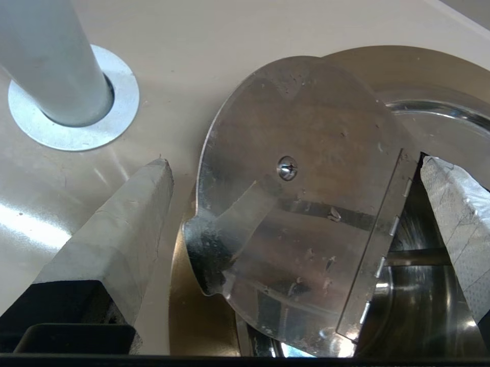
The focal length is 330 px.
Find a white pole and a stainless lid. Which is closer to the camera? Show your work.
White pole: at (44, 66), depth ~ 12.0 cm
Stainless lid: at (300, 229), depth ~ 15.5 cm
Comparison: 12.0 < 15.5
Closer to the camera: white pole
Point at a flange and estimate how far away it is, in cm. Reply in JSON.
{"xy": [452, 76], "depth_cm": 23.0}
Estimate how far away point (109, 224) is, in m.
0.091
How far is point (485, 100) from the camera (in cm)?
23.1
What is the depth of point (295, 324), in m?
0.153
